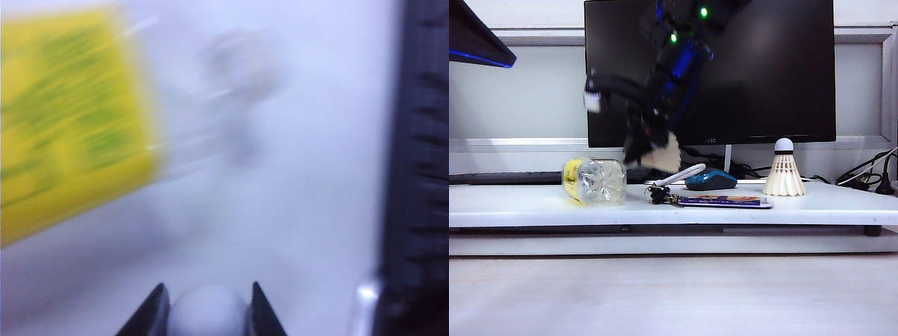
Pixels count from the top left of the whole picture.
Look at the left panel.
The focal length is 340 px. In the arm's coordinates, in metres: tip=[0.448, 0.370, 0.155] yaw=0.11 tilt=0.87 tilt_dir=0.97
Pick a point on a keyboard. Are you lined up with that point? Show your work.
Keyboard: at (436, 166)
Where the gripper would land if lowered vertically: (130, 247)
Offset right in the image ≈ 0.199 m
Offset up in the image ≈ 0.042 m
Image right, in the arm's axes = (cos(yaw), sin(yaw)) = (cos(0.11), sin(0.11)) = (0.994, 0.110)
Image up, in the arm's axes = (-sin(yaw), cos(yaw)) = (-0.110, 0.994)
Move = offset right × image right + offset up × image up = 0.199 × (0.994, 0.110) + 0.042 × (-0.110, 0.994) = (0.193, 0.064) m
New position = tip + move = (0.448, 0.370) + (0.193, 0.064) = (0.641, 0.434) m
Length of the move = √(0.193² + 0.064²) = 0.203 m
Lined up (within 0.02 m)? 0.203 ≥ 0.02, so no
